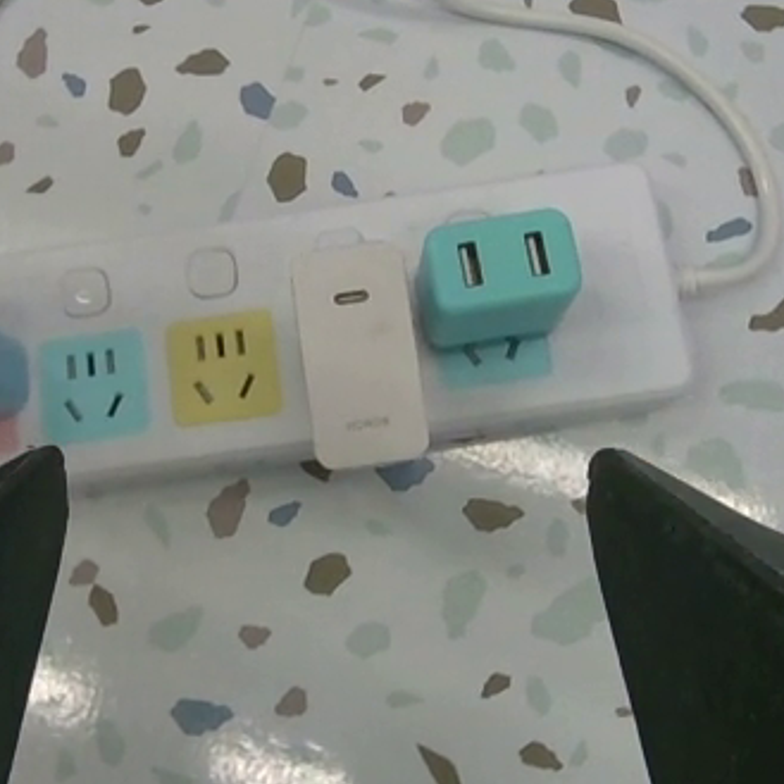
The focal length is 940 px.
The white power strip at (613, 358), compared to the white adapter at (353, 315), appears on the right side in the image.
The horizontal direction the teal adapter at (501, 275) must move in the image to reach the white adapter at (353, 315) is left.
